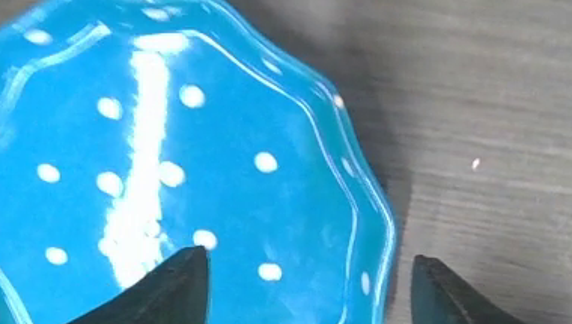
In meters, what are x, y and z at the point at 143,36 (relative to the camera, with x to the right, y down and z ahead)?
(-0.053, -0.046, 0.248)

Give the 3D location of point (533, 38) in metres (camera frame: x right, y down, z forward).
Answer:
(0.086, -0.043, 0.224)

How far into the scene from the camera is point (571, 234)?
0.774 ft

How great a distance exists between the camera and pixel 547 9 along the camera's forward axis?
8.68 inches

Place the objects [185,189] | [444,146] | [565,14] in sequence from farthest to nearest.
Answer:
[185,189], [444,146], [565,14]

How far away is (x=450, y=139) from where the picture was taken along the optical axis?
239 millimetres

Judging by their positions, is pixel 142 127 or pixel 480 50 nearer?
pixel 480 50

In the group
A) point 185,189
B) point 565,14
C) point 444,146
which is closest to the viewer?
point 565,14

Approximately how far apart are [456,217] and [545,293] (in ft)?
0.148

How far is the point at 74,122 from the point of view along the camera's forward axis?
26.5 centimetres

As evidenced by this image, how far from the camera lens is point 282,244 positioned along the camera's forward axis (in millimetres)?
256

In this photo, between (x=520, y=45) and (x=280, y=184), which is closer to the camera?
(x=520, y=45)

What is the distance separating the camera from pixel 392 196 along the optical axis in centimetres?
24.9

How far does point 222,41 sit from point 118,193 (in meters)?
0.078

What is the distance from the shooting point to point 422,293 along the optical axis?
0.123 metres

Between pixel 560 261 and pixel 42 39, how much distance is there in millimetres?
212

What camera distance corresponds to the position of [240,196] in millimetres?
255

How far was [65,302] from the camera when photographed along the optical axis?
28.9 cm

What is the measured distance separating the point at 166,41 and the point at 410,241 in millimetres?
120

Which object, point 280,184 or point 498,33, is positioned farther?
point 280,184

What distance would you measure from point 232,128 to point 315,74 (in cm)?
4.5

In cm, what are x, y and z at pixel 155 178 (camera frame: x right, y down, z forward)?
(-5.2, 0.7, 26.3)

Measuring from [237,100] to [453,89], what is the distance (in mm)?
80
